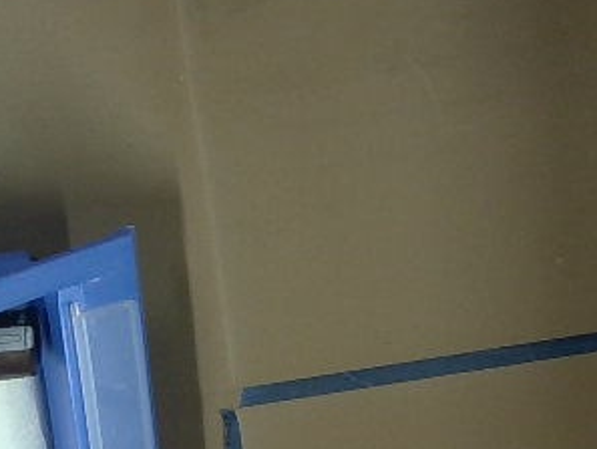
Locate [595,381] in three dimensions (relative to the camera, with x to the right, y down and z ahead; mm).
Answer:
(146, 78, 484)

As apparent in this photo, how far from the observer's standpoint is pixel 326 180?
437 millimetres

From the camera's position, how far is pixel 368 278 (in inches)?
17.82

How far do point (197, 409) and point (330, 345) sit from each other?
72 mm

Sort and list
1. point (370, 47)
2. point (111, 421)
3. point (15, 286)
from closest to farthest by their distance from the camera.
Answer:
1. point (15, 286)
2. point (111, 421)
3. point (370, 47)

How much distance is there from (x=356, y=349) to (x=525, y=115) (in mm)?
136

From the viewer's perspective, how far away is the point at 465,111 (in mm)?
439

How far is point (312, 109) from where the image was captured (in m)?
0.428

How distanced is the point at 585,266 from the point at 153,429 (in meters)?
0.222

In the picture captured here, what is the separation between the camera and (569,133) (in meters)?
0.450

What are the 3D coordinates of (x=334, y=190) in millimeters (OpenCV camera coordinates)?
(17, -16, 439)

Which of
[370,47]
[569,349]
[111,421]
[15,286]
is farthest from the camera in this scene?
[569,349]

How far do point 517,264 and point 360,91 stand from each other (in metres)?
0.115

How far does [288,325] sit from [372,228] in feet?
0.202

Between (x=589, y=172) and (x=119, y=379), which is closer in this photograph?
(x=119, y=379)

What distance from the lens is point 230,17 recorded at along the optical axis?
0.412m

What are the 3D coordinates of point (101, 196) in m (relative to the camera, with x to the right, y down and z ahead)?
(-0.091, -0.013, 0.423)

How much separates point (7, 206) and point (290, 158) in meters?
0.133

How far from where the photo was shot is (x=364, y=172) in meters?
0.439

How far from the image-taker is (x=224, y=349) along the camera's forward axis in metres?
0.450

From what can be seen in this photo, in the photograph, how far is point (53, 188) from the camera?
16.46 inches
